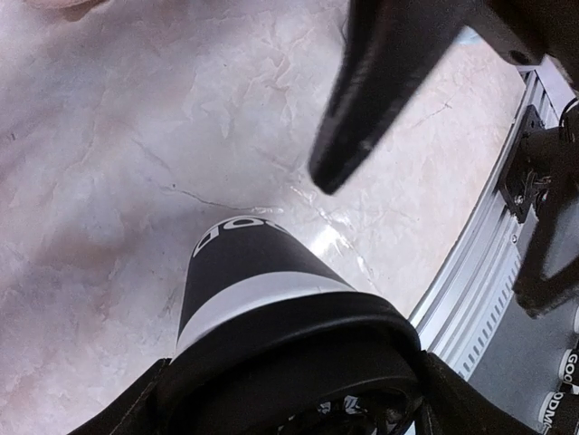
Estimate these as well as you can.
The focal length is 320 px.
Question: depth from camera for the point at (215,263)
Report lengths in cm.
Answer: Approximately 11.7 centimetres.

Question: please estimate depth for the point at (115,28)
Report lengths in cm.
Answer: Approximately 16.9 centimetres.

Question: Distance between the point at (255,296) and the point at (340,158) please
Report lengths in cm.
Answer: Approximately 3.9 centimetres.

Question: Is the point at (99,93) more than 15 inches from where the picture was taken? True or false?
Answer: False.

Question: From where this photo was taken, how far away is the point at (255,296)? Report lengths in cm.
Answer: Approximately 7.7 centimetres.

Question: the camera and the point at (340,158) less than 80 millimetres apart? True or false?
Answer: True.

